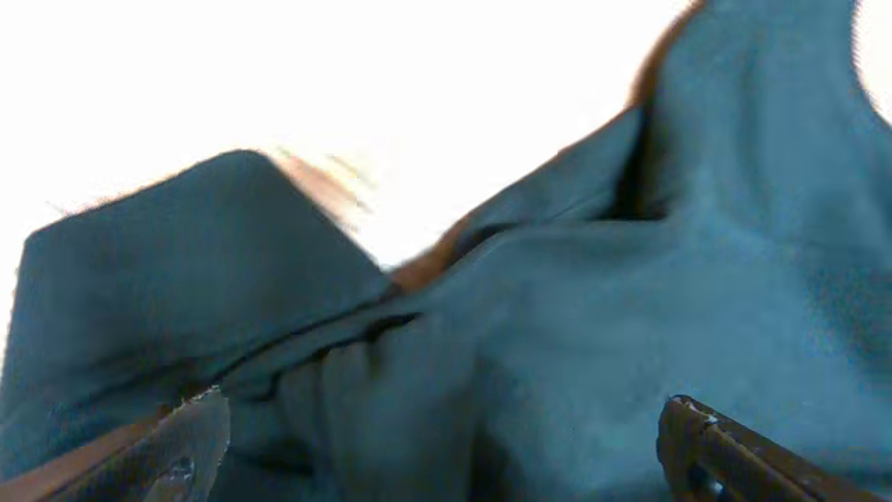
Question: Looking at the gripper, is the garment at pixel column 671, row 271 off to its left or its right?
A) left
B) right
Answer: B

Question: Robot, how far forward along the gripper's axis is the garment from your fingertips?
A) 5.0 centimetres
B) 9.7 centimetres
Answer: B

